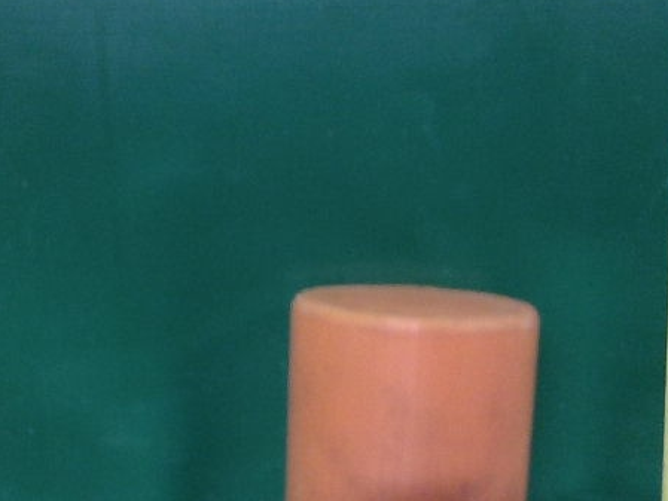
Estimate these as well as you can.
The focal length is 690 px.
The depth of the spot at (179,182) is 5.7 in.
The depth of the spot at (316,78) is 5.7 in.
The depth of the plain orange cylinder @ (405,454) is 4.9 in.
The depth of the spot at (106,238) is 5.7 in.
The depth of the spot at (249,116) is 5.7 in.
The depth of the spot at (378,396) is 4.9 in.
